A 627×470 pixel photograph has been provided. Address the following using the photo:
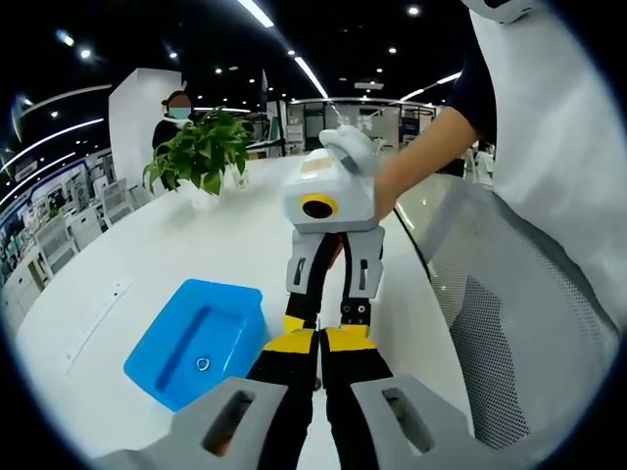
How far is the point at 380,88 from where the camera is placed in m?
4.50

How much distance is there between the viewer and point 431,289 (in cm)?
27.5

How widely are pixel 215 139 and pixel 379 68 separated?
501.9 cm

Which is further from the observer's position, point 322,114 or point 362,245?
point 322,114

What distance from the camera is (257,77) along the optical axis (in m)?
3.61

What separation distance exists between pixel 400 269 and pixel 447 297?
0.311 ft

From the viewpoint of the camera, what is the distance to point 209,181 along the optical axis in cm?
54.9

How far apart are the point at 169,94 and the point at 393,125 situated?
537.6 cm

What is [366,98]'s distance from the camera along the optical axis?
4758mm

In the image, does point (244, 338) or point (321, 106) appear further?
point (321, 106)

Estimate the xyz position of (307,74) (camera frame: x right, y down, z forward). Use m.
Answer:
(-0.256, -3.829, 3.828)

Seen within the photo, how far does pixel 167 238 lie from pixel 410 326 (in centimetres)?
60.6

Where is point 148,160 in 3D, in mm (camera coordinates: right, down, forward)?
(-2403, -1073, 2046)

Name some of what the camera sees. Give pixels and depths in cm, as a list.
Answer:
- washer (204, 364): 17.8 cm
- container (167, 352): 17.3 cm

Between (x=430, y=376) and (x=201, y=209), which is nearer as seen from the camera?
(x=430, y=376)

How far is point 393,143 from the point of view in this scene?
5.11 metres

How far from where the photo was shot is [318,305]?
0.586ft

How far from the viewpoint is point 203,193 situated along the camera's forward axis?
2.023ft
